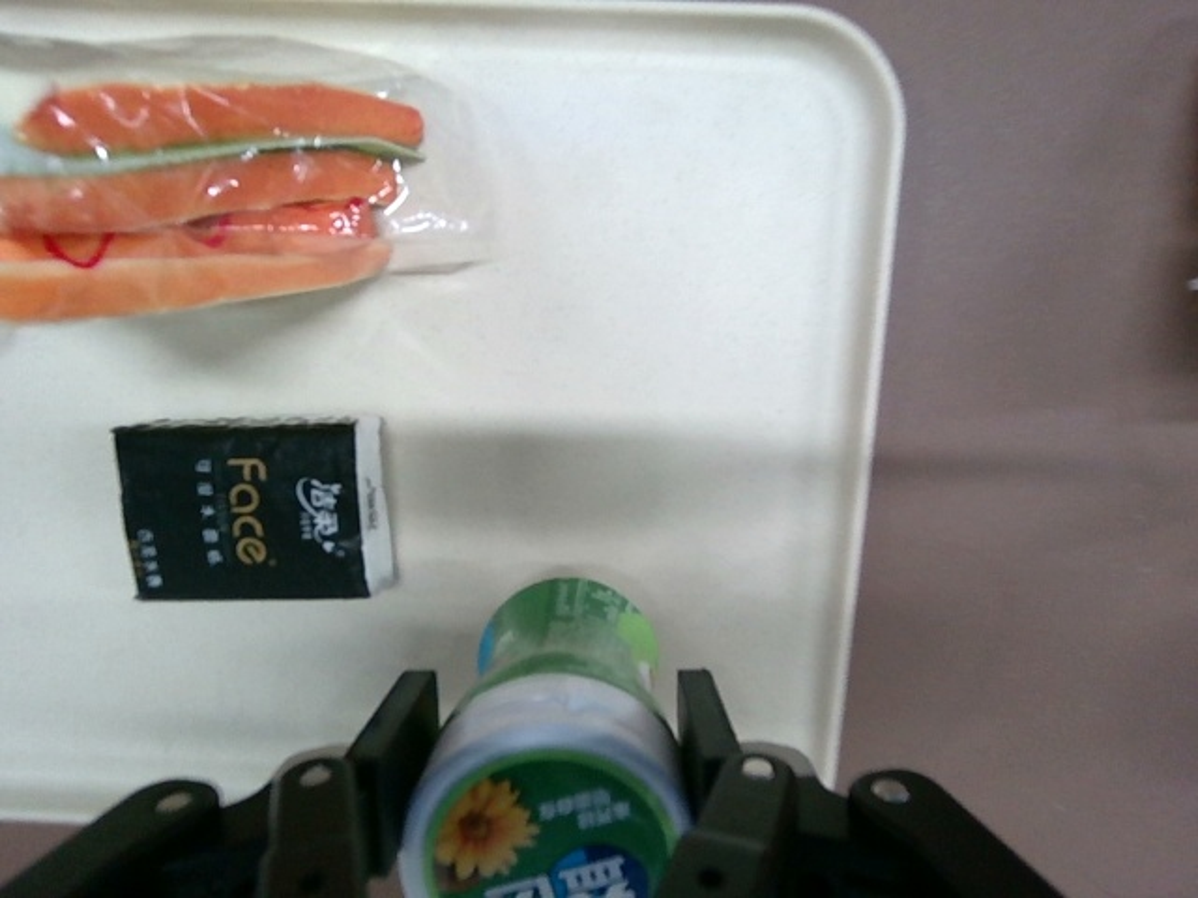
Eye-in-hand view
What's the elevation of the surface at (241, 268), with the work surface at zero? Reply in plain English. Relative to the work surface, the height of the surface at (241, 268) is 5.8 cm.
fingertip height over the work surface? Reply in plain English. To bring its tips level with the work surface, the hand must descend 8.4 cm.
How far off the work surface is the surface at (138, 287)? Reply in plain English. Relative to the work surface, the height of the surface at (138, 287) is 8.1 cm.
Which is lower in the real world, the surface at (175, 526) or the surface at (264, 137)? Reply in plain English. Of the surface at (175, 526) and the surface at (264, 137), the surface at (175, 526) is lower.
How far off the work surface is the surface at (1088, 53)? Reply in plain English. The surface at (1088, 53) is 0.0 cm above the work surface.
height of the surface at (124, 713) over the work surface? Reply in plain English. Measured up from the work surface, the surface at (124, 713) is at 0.0 cm.
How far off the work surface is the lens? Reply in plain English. The camera is 22.8 cm above the work surface.
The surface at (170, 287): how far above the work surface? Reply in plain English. Relative to the work surface, the height of the surface at (170, 287) is 7.4 cm.
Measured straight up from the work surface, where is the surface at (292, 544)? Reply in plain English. The surface at (292, 544) is 2.9 cm above the work surface.
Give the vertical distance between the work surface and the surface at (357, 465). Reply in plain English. Measured up from the work surface, the surface at (357, 465) is at 2.7 cm.
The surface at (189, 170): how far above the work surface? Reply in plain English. Relative to the work surface, the height of the surface at (189, 170) is 7.4 cm.
